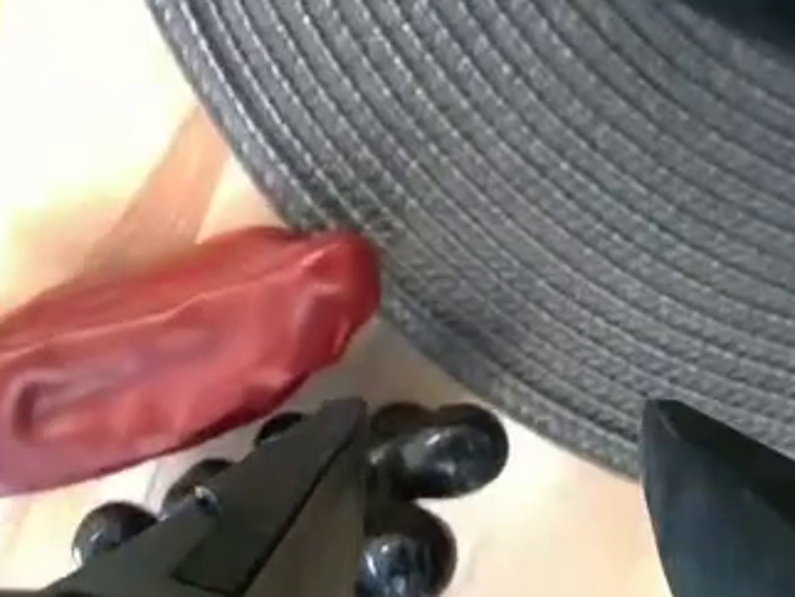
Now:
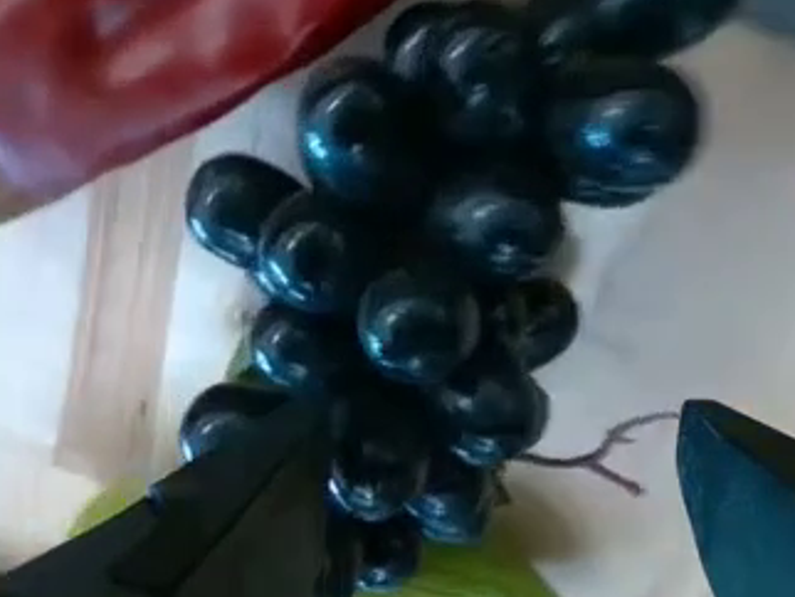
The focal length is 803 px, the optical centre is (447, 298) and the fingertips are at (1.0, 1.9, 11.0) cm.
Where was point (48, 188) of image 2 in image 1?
out of view
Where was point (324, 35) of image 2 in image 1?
[205, 433]
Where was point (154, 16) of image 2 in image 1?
[86, 398]
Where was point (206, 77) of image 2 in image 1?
[114, 445]
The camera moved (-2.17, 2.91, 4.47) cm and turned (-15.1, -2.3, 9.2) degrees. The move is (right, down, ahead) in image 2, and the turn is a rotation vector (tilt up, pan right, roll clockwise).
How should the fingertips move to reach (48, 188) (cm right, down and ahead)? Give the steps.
Match in image 1: out of view, so can't triangulate
Estimated depth ≈ 12.7 cm
Right of the camera = (x − centre x) × depth ÷ focal length = (48 − 447) × 12.7 ÷ 803 = -6.3 cm
Down from the camera = (y − centre y) × depth ÷ focal length = (188 − 298) × 12.7 ÷ 803 = -1.7 cm
Offset = (right, down, depth) − fingertips = (-6.3, -1.7, 12.7) − (1.0, 1.9, 11.0) = (-7.3, -3.6, 1.7) cm
Would the fingertips close on that exact spot? no
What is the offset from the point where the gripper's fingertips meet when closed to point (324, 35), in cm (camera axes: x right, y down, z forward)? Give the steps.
Match in image 1: (205, 433)
Lens distortion: small
Corrected for the turn = (205, 433) rotated by (15.1, 2.3, -9.2) degrees = (250, 254)
Parallax in y = 254 − 35 = 219 px
Pixels from centre = 254 − 298 = -44 px
Depth = (focal length × move down − pixels from centre × move ahead) ÷ parallax = (803 × 2.91 − (-44) × 4.47) ÷ 219 = (2336.73 − (-196.68)) ÷ 219 = 2533.41 ÷ 219 = 11.6 cm
Right of the camera = (x − centre x) × depth ÷ focal length = (324 − 447) × 11.6 ÷ 803 = -1.8 cm
Down from the camera = (y − centre y) × depth ÷ focal length = (35 − 298) × 11.6 ÷ 803 = -3.8 cm
Offset = (right, down, depth) − fingertips = (-1.8, -3.8, 11.6) − (1.0, 1.9, 11.0) = (-2.8, -5.7, 0.6) cm
Would the fingertips close on that exact spot? no
